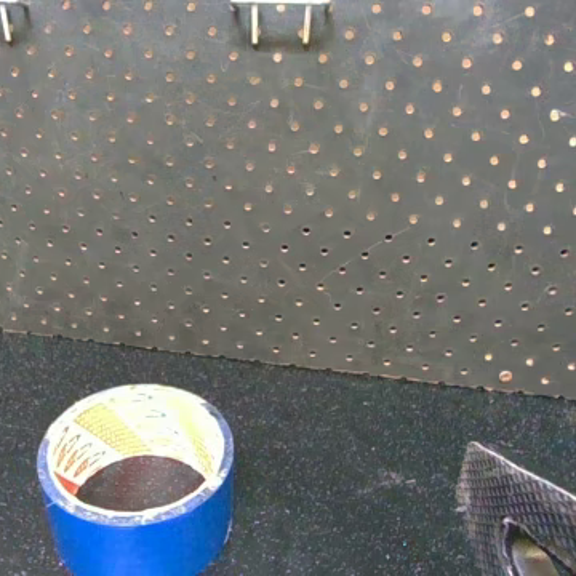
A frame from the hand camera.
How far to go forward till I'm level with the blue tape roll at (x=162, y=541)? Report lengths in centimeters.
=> Still 7.3 centimeters.
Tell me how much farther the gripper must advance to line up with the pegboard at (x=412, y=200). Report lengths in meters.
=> The pegboard at (x=412, y=200) is 0.235 meters ahead.
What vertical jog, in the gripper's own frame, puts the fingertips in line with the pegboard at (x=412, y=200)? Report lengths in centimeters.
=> Go 2.7 centimeters down.
